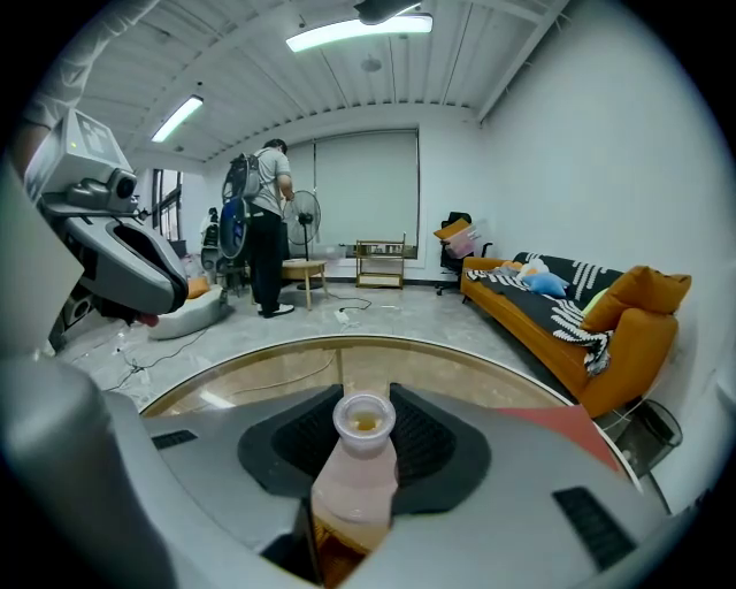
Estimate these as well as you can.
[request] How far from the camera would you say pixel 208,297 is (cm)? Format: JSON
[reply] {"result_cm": 137}
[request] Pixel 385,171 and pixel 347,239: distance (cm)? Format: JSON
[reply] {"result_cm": 132}
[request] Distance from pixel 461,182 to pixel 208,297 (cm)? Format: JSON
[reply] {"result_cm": 363}
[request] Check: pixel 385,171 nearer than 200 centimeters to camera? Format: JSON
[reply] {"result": false}
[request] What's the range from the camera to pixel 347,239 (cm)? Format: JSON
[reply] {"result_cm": 290}
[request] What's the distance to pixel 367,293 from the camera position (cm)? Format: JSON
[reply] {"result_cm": 232}
